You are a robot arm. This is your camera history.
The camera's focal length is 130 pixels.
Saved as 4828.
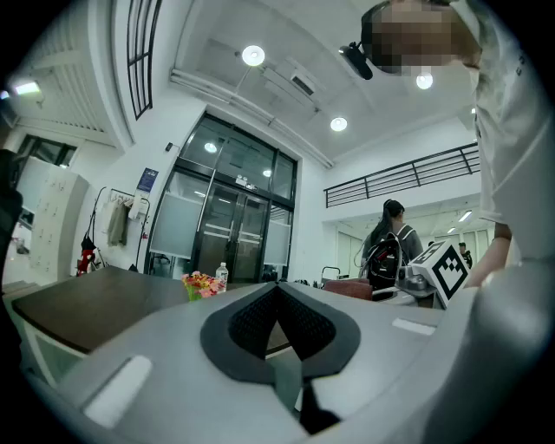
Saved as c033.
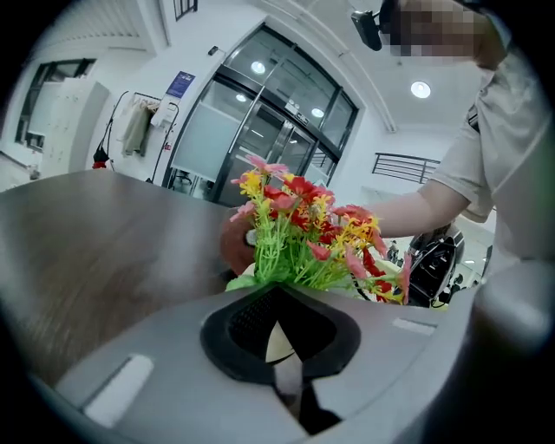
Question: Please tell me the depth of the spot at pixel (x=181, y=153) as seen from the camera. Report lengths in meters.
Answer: 1.86

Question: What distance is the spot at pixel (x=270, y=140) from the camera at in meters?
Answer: 2.47

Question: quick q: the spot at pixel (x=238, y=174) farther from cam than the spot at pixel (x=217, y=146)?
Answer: yes

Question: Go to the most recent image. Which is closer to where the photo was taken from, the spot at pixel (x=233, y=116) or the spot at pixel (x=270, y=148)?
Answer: spot at pixel (x=233, y=116)

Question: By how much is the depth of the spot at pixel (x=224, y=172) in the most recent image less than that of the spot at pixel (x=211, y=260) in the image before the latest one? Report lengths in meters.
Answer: 0.41

